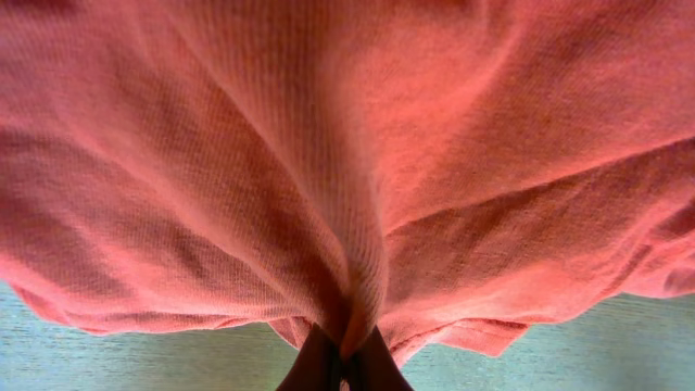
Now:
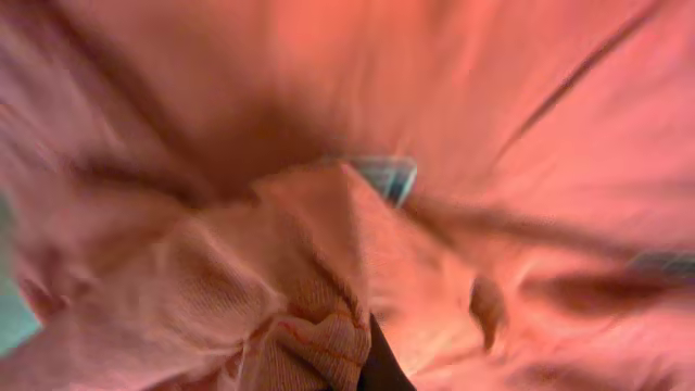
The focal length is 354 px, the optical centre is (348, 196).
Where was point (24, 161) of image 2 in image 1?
out of view
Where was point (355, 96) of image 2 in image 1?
out of view
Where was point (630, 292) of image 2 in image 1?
out of view
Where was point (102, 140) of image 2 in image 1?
out of view
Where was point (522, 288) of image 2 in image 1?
out of view
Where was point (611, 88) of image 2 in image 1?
out of view
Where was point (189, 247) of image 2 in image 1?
out of view
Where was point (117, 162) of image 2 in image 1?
out of view
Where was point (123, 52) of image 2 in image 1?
out of view
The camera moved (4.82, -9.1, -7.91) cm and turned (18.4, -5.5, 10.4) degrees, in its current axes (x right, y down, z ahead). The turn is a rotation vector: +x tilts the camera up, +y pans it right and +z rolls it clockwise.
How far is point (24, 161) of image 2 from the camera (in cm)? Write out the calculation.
In image 1: out of view, so can't triangulate
Depth ~ 13.3 cm
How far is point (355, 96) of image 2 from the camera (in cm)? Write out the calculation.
In image 1: out of view, so can't triangulate
Depth ~ 13.5 cm
